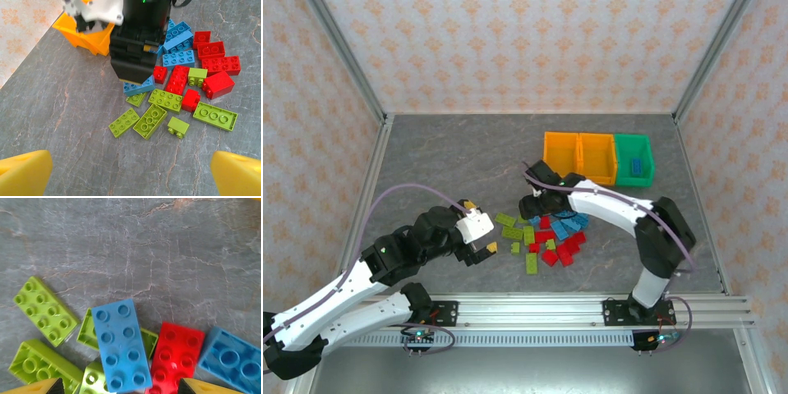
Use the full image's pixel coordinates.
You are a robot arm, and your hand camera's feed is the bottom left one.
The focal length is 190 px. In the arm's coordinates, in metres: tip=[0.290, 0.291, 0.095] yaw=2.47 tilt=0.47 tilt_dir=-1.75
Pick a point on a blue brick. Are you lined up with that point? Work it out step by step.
Blue brick: at (121, 345)
Going straight down, the gripper lands at: (134, 363)
Error right in the picture ≈ -0.010 m
Error up in the picture ≈ 0.011 m
Picture right, in the arm's axes = (cos(yaw), sin(yaw)) = (cos(2.47), sin(2.47)) = (-0.783, 0.622)
Picture up, in the arm's axes = (-sin(yaw), cos(yaw)) = (-0.622, -0.783)
Move = error right × picture right + error up × picture up = -0.010 × (-0.783, 0.622) + 0.011 × (-0.622, -0.783) = (0.001, -0.015) m
Target = tip + move = (0.290, 0.291) + (0.001, -0.015) = (0.291, 0.276) m
Distance to move = √(0.001² + (-0.015)²) = 0.015 m
Lined up (within 0.02 m)? 0.015 < 0.02, so yes
